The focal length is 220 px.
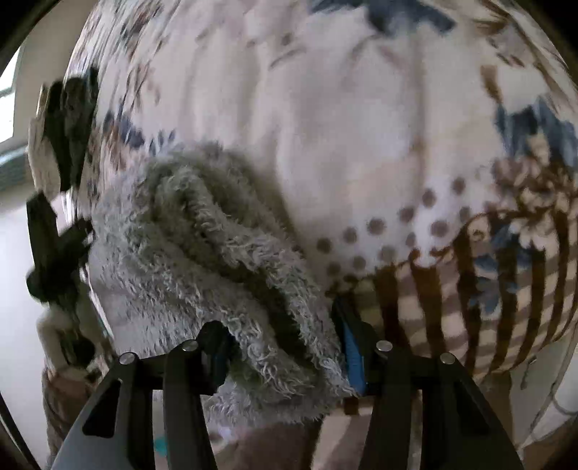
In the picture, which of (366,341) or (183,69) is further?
(183,69)

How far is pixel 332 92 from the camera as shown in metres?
0.08

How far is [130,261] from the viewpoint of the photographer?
0.09 metres

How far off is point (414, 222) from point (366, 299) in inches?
1.90

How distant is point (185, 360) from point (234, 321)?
0.099ft

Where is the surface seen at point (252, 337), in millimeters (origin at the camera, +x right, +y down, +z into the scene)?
(-16, 40, 90)

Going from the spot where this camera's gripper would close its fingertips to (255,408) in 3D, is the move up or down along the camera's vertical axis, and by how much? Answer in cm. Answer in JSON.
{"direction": "down", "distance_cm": 5.2}

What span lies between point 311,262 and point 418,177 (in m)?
0.07

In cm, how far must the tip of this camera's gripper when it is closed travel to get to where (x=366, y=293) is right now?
4.6

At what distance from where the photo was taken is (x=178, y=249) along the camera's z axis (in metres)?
0.10

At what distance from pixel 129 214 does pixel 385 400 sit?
5.31 inches

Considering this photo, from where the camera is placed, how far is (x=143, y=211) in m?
0.09

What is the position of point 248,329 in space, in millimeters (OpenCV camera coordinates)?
(-18, 37, 91)

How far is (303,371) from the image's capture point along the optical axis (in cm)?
9.4

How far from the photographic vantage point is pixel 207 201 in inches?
3.93

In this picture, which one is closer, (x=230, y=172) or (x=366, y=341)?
(x=366, y=341)

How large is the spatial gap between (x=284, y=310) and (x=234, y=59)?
0.487 feet

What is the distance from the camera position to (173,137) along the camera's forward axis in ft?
0.46

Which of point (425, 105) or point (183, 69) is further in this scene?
point (183, 69)

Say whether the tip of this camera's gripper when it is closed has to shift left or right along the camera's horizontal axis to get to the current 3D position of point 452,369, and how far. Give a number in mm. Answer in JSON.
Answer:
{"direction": "right", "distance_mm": 60}

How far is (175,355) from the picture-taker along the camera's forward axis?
6.8cm

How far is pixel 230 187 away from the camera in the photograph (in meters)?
0.11

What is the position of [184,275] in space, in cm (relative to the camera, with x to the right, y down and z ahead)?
(-4.9, 1.4, 9.5)

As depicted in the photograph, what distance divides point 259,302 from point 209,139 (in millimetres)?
106

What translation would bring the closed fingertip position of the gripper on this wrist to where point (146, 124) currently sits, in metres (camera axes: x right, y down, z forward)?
(-0.134, -0.149, 0.023)
